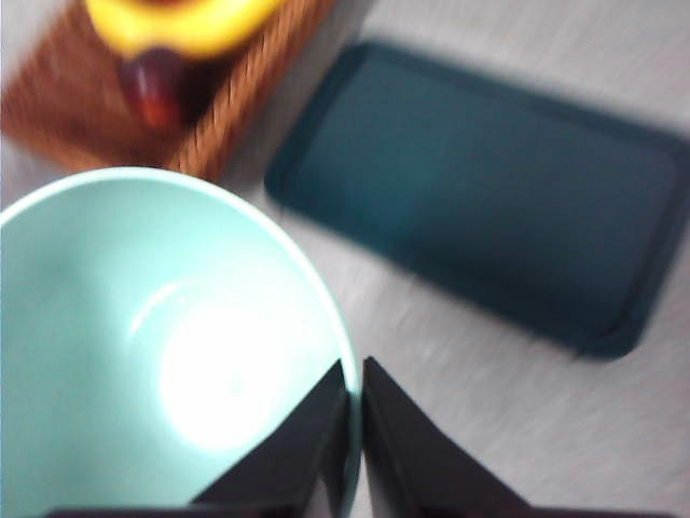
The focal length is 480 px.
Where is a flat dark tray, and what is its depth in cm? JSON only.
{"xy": [486, 183], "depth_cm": 32.4}
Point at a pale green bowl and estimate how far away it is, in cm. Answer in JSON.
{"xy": [163, 345], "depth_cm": 17.2}
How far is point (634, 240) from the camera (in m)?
0.294
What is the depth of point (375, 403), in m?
0.097
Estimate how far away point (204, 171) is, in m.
0.337
